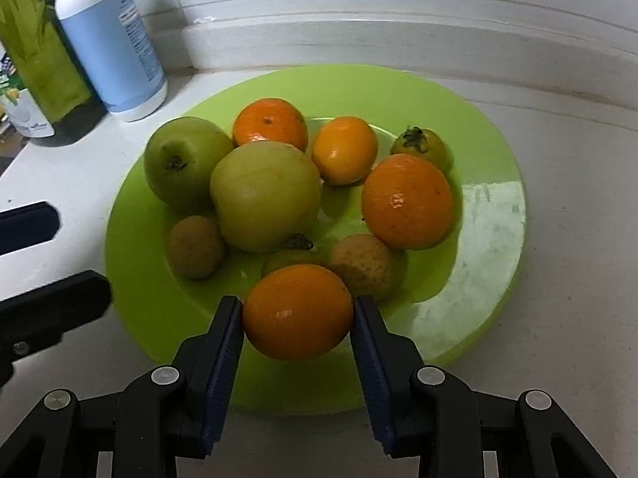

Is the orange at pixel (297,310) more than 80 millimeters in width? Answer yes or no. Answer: no
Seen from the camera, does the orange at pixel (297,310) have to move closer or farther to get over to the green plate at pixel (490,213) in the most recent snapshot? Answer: farther
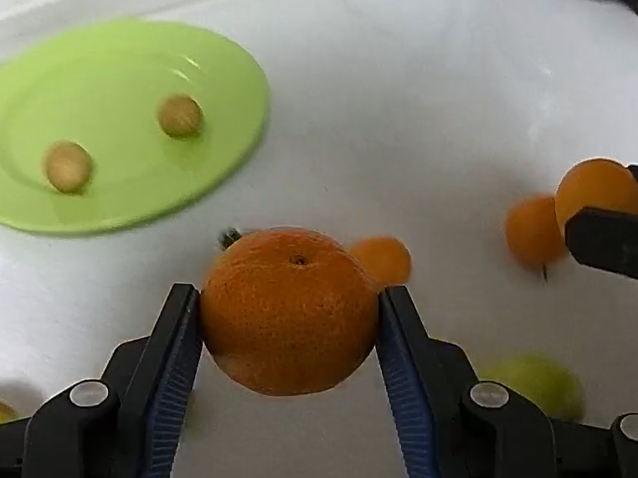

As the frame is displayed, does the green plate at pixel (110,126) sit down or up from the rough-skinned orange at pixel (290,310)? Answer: up
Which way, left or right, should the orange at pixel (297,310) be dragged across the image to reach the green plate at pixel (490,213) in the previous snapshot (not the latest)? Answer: right
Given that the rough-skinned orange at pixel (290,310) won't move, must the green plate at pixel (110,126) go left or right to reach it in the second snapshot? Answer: right
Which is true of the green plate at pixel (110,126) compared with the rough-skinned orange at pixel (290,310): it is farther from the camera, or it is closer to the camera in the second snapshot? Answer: farther
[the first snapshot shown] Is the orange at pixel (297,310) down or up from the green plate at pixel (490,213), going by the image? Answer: down
